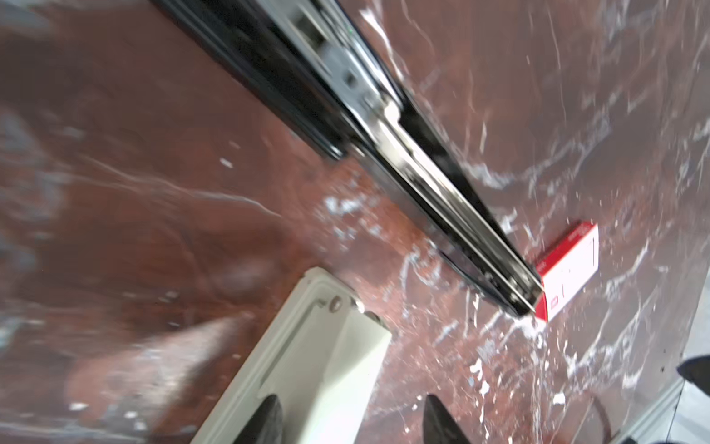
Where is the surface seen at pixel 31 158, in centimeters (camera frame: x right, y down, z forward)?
(-8.6, -1.6, 8.1)

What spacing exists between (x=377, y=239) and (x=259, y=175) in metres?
0.06

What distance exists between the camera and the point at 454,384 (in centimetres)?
19.6

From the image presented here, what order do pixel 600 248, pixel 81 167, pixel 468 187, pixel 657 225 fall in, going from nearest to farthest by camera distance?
1. pixel 81 167
2. pixel 468 187
3. pixel 600 248
4. pixel 657 225

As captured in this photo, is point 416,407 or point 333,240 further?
point 416,407

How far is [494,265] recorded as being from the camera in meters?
0.15

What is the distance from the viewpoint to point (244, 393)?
110 mm

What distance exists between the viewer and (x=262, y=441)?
0.07 m

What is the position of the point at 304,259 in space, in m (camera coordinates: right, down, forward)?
(-0.021, 0.015, 0.127)

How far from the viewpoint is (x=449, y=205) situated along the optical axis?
0.13 m

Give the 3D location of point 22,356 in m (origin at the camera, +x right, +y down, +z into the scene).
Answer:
(-0.097, 0.037, 0.087)

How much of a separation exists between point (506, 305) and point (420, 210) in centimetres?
8.2

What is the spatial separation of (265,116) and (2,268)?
0.276 feet

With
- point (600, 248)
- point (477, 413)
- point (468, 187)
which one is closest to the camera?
point (468, 187)

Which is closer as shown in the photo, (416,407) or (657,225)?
(416,407)

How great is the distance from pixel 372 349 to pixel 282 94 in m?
0.09

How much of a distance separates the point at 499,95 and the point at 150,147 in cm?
16.2

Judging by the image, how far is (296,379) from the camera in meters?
0.10

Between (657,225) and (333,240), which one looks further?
(657,225)

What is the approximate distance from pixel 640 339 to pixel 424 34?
1.484ft

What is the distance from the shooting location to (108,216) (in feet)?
0.30

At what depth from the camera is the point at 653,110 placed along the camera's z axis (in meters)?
0.26

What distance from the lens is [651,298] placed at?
0.36m
